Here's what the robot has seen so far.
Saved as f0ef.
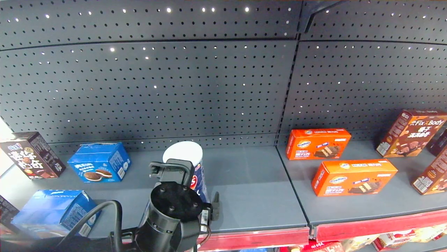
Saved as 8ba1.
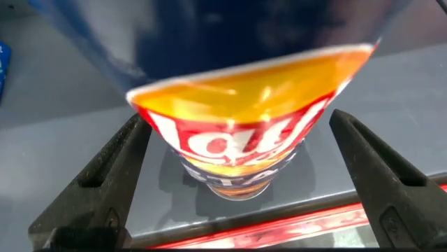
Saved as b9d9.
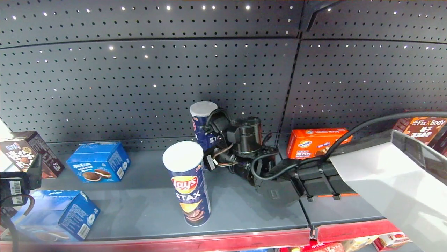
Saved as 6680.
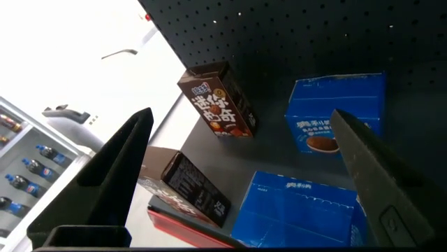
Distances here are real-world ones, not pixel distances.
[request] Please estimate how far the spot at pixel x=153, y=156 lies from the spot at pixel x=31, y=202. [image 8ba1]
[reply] 12 cm
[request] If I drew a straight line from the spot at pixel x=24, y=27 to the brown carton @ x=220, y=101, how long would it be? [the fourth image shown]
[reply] 207 cm
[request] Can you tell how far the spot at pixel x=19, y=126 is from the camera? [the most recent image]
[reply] 134 cm
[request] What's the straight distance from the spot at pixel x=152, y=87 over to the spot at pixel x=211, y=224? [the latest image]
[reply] 170 cm
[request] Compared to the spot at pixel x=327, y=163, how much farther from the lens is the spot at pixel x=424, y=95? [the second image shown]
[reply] 4 cm
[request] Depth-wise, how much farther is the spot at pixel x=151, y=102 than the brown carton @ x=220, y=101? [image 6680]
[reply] 148 cm
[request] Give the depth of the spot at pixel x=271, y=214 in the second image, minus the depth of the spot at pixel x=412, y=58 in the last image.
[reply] -12 cm
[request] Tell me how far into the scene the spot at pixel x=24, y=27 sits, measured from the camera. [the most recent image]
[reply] 166 cm
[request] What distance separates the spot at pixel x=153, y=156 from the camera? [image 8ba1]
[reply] 22 cm
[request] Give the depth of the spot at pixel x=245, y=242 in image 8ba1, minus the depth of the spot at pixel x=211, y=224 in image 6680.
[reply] -16 cm
